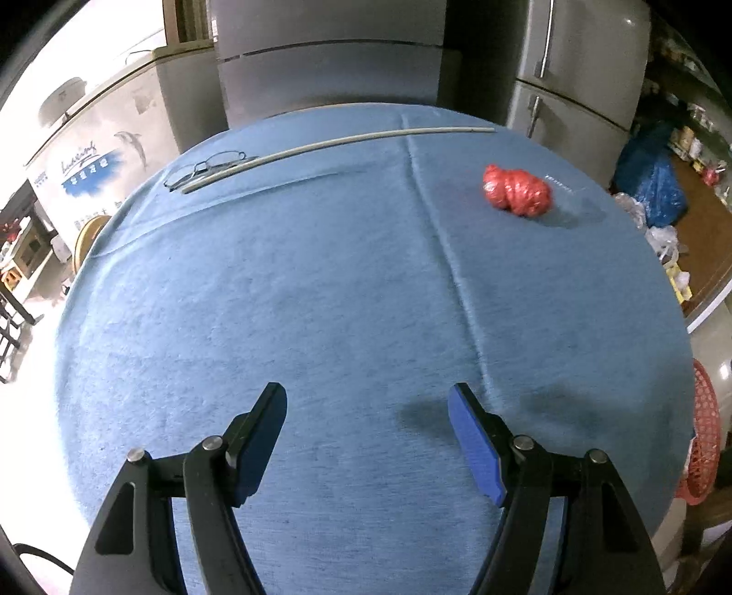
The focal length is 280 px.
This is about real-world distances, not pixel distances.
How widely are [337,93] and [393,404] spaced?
72.3cm

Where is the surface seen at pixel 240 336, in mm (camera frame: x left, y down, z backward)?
(83, 15, -176)

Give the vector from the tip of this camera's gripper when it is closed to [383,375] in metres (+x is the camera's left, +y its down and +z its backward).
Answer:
(-0.011, 0.001, -0.031)

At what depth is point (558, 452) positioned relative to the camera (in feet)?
0.416

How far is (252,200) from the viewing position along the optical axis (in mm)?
268

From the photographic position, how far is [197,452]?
6.4 centimetres

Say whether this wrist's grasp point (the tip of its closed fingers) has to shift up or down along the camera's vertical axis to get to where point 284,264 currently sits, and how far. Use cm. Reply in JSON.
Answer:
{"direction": "up", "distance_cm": 7.3}

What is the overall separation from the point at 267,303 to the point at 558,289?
0.236 m

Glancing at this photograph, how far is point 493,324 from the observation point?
18.1 centimetres

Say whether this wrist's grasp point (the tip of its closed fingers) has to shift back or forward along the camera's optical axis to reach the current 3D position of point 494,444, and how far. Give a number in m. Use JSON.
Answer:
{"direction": "back", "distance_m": 0.058}

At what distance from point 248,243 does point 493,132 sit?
20.25 inches

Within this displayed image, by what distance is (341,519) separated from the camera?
115mm

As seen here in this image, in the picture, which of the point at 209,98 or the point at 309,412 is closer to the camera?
the point at 309,412

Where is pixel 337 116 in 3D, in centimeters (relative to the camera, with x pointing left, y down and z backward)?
(5.1, -37.3, -43.8)

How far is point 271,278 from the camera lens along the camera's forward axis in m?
0.205

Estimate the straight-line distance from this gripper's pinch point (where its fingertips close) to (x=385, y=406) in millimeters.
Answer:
29

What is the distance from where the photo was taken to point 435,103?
22.01 inches

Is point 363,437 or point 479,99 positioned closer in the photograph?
point 363,437

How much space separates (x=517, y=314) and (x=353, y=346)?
4.79 inches

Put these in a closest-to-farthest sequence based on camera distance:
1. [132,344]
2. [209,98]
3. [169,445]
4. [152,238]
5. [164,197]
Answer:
[169,445], [132,344], [152,238], [164,197], [209,98]

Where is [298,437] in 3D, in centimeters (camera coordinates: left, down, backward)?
(3.6, 6.7, -14.0)

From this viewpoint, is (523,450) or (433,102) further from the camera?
(433,102)

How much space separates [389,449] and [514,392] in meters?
0.084

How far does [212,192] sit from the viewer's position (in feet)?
0.947

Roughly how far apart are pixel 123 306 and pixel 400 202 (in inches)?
11.32

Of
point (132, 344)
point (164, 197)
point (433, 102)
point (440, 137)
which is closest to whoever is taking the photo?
point (132, 344)

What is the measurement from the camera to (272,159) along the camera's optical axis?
32.6 cm
